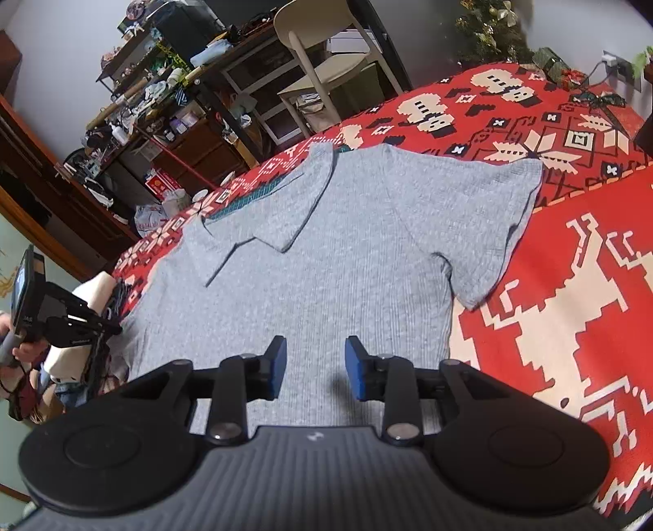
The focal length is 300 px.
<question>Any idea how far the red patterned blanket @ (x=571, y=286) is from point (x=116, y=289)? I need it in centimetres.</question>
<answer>64.7</answer>
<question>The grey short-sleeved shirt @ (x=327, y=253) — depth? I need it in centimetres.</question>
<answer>28.0</answer>
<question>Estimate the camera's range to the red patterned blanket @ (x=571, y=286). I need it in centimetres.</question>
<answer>14.4</answer>
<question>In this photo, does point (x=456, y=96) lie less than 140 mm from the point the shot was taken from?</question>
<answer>Nope</answer>
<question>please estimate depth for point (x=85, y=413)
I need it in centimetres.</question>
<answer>4.9</answer>
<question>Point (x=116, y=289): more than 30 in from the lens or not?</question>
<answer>Nope</answer>
